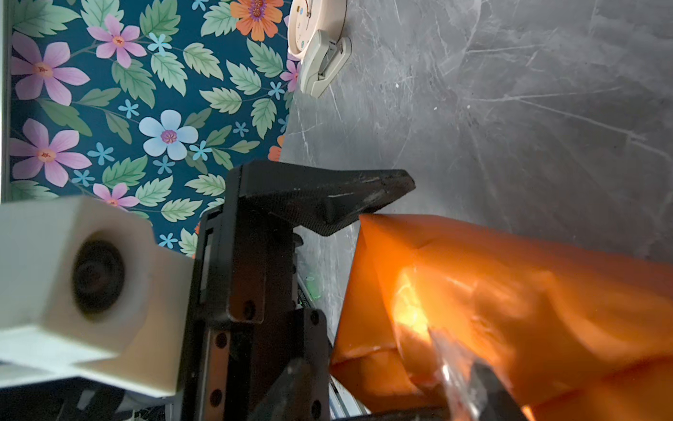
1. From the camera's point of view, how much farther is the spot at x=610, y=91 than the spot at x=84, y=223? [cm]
7.5 centimeters
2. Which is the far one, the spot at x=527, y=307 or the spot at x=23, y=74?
the spot at x=23, y=74
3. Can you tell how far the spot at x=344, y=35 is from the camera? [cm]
46.6 centimeters
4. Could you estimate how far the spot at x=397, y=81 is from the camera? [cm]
35.6 centimeters
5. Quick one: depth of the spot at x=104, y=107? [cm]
60.5 centimeters
